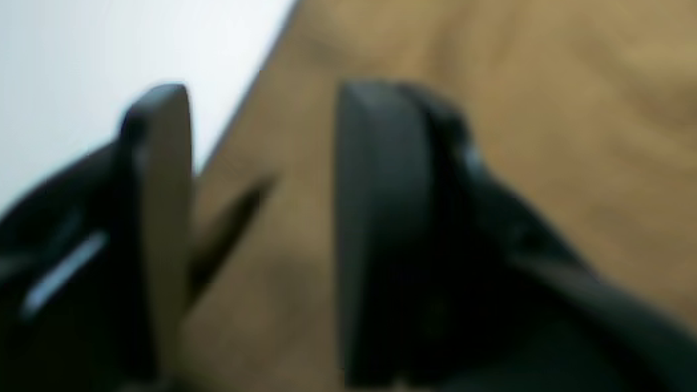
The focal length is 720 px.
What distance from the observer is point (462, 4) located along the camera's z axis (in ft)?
0.920

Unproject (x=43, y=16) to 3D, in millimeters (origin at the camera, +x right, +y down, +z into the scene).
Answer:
(-89, -53, 202)

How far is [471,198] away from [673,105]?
0.268 m

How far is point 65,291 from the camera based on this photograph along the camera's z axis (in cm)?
7.9

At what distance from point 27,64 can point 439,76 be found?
142 mm

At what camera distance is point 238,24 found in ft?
0.763

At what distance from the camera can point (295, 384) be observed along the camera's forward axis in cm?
21.6

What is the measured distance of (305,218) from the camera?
228mm

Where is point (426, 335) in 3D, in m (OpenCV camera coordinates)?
(0.010, 0.018, 0.097)

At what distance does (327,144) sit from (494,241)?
15.5 cm

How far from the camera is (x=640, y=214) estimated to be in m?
0.305

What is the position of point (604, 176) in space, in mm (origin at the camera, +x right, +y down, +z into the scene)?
(100, -8, 299)

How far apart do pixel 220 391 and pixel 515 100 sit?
0.158 meters

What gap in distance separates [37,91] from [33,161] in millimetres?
21

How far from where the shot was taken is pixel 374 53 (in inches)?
9.99

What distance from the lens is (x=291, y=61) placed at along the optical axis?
238 mm

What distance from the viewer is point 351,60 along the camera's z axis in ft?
0.817

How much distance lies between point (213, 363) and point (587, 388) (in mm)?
151
